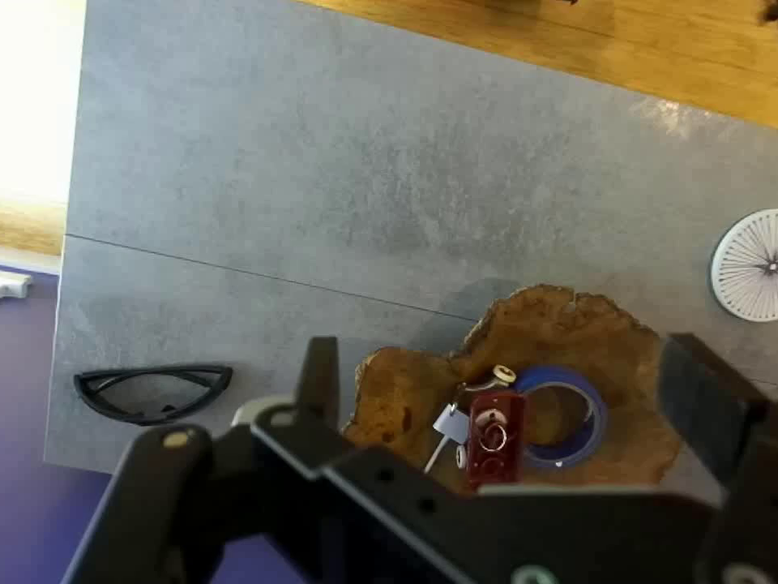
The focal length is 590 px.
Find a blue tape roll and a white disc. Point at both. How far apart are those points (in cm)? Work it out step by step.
Blue tape roll: pixel (591, 437), depth ≈ 52.7 cm
White disc: pixel (770, 264), depth ≈ 52.9 cm
Gap across the image ≈ 22.1 cm
Depth gap = 52.9 - 52.7 = 0.2 cm
Total distance = √(gap across the image² + depth gap²) = √(22.1² + 0.2²) = 22.1 cm
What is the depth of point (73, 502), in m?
0.561
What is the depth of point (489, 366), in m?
0.528
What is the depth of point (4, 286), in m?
1.055
